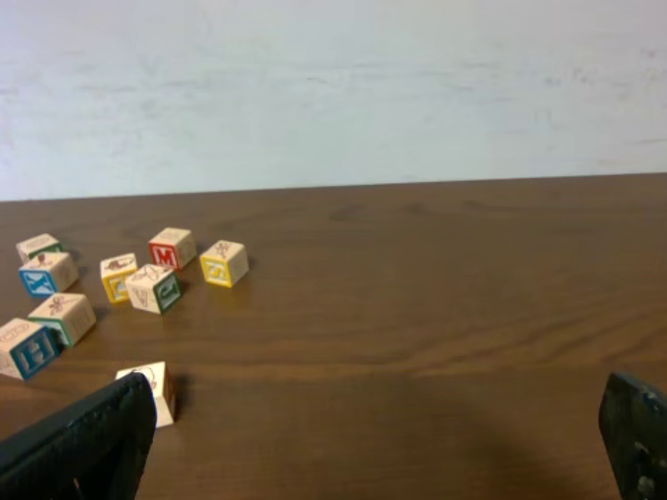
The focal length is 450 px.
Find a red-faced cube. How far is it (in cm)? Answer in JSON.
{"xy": [171, 245], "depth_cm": 43.2}
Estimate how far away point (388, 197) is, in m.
0.585
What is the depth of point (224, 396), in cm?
31.2
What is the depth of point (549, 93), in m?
0.576
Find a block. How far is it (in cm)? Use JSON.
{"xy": [20, 347], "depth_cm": 31.9}
